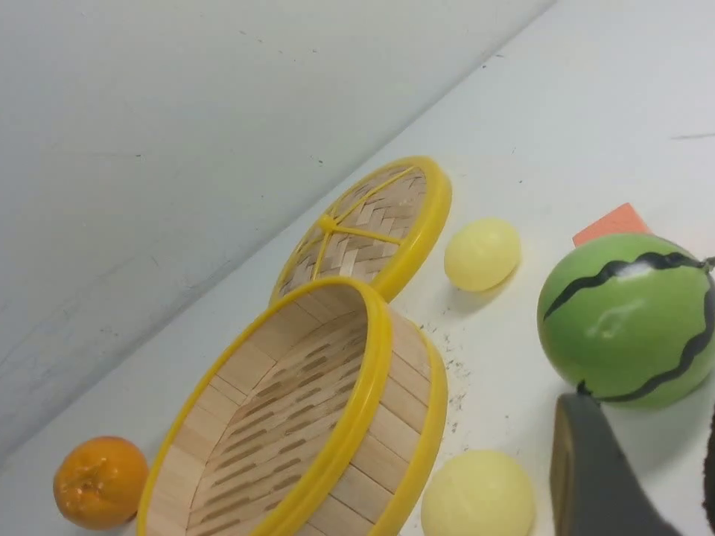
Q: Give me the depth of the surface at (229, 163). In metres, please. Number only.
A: 0.832
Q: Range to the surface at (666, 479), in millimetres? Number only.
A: 272
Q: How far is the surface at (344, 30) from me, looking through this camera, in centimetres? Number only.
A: 75.9
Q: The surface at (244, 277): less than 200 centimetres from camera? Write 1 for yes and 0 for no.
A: 1
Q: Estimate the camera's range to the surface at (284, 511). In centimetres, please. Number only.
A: 34.0
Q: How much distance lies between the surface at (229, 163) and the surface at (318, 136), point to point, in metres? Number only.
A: 0.114
